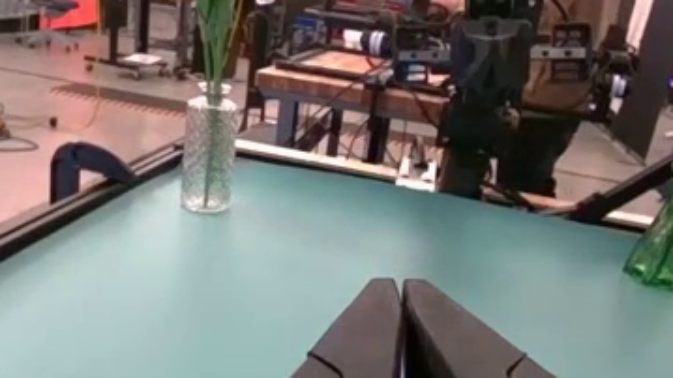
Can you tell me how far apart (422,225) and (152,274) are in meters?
0.312

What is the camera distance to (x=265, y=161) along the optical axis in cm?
84.2

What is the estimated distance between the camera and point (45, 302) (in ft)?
1.446

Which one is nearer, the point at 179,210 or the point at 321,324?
the point at 321,324

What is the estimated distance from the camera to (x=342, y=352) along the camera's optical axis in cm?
7.5

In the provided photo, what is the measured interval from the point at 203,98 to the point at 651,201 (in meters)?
0.562

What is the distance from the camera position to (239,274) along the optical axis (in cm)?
52.2

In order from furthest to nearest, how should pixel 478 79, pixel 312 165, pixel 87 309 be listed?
pixel 312 165
pixel 478 79
pixel 87 309

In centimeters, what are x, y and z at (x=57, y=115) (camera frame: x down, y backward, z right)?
(-50.8, -421.9, -192.4)

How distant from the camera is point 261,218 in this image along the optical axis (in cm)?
65.0

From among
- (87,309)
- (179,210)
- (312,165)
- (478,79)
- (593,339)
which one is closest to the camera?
(87,309)

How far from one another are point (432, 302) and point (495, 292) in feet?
1.585

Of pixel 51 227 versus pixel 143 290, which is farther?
pixel 51 227

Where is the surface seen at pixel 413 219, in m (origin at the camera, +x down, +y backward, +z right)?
(0.036, -0.703, 0.089)

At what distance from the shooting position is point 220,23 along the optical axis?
59.8 cm

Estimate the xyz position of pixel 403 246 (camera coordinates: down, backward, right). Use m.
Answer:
(0.060, -0.628, 0.070)

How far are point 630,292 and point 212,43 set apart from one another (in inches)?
19.02

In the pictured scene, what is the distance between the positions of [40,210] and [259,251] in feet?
0.673

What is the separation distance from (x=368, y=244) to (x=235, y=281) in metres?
0.165

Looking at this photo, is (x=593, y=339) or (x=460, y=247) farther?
(x=460, y=247)

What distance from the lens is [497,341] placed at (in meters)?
0.078

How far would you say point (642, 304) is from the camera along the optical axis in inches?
22.46

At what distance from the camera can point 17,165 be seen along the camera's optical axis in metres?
3.255
